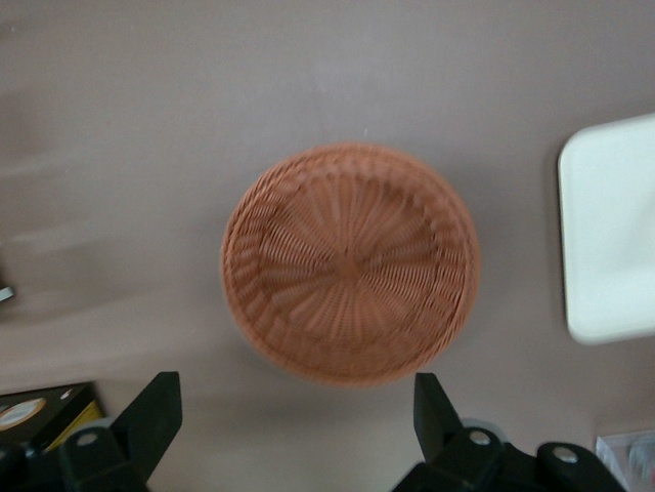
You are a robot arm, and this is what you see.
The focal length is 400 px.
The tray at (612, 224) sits 18.8 in from the camera.
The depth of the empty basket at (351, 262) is 19.4 in.
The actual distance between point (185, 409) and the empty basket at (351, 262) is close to 13.2 in.
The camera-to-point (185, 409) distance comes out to 22.8 in.
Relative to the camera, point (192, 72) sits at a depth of 17.7 in.
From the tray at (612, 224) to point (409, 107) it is 11.2 in.
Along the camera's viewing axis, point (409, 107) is 17.8 in out.
